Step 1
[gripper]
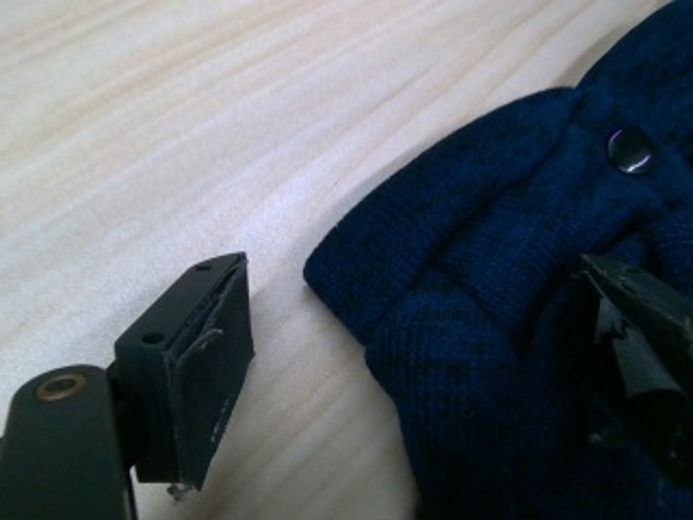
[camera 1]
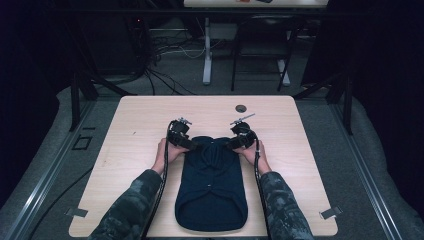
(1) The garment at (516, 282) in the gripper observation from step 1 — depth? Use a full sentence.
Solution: From the lens, the garment at (516, 282) in the gripper observation from step 1 is about 8.8cm away.
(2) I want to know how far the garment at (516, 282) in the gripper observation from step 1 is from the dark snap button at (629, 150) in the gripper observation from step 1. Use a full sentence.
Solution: In the real scene, the garment at (516, 282) in the gripper observation from step 1 and the dark snap button at (629, 150) in the gripper observation from step 1 are separated by 4.4cm, point to point.
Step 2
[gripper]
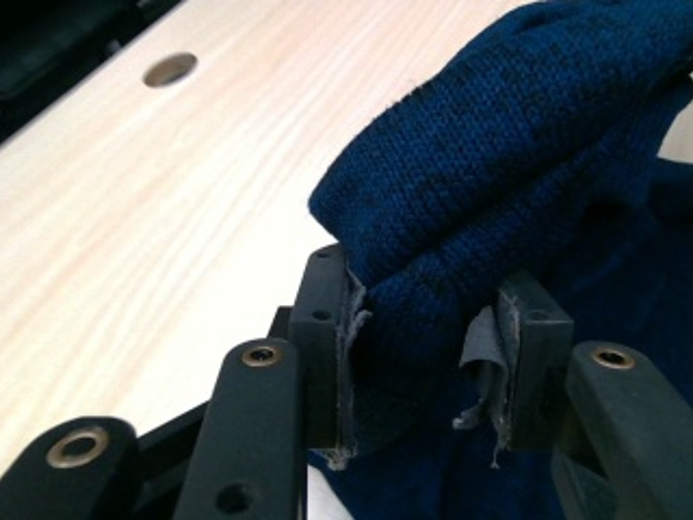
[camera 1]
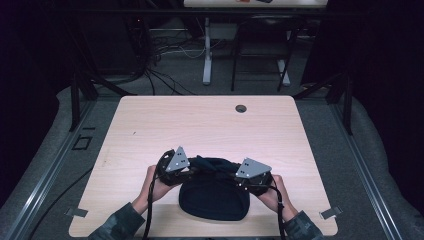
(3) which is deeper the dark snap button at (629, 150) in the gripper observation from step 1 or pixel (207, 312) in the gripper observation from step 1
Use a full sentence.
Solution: Looking at the dark snap button at (629, 150) in the gripper observation from step 1 and pixel (207, 312) in the gripper observation from step 1, the one further back is the dark snap button at (629, 150) in the gripper observation from step 1.
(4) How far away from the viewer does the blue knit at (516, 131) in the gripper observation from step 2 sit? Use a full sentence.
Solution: The blue knit at (516, 131) in the gripper observation from step 2 is at a depth of 7.8cm.
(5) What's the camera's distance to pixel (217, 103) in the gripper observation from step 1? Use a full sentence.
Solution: The z-distance from the camera to pixel (217, 103) in the gripper observation from step 1 is 13.2cm.
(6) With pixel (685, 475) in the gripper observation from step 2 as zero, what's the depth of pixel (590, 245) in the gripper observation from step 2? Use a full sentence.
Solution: The distance from the camera to pixel (590, 245) in the gripper observation from step 2 minus the distance to pixel (685, 475) in the gripper observation from step 2 comes out to 14.9cm.
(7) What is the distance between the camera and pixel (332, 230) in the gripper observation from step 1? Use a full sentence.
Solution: Pixel (332, 230) in the gripper observation from step 1 lies at roughly 9.4cm from the camera.
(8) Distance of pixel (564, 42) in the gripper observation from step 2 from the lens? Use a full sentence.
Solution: The distance from the camera to pixel (564, 42) in the gripper observation from step 2 is 7.8cm.
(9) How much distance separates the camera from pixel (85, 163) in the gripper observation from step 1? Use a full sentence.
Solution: The estimated depth of pixel (85, 163) in the gripper observation from step 1 from the camera is 12.1cm.
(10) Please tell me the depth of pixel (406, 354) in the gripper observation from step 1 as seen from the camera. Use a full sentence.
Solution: Pixel (406, 354) in the gripper observation from step 1 has a depth from the camera of 8.4cm.
